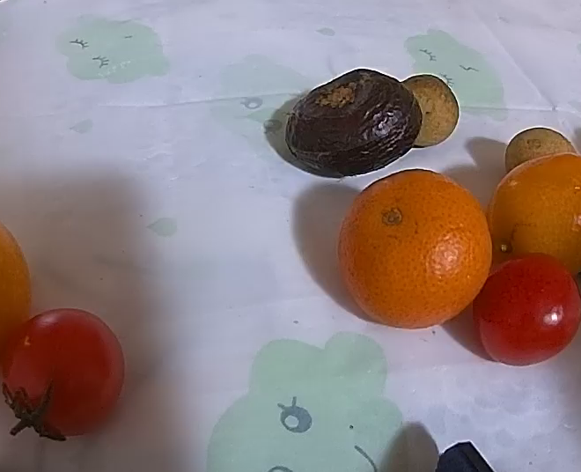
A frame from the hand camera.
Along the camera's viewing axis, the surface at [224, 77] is 0.21 m out.
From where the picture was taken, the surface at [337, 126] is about 0.16 m away.
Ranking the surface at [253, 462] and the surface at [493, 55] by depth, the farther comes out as the surface at [493, 55].
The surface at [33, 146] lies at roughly 0.17 m from the camera.
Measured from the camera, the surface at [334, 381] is 0.13 m away.
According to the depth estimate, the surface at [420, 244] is 0.12 m from the camera.
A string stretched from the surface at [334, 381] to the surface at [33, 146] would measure 0.13 m.
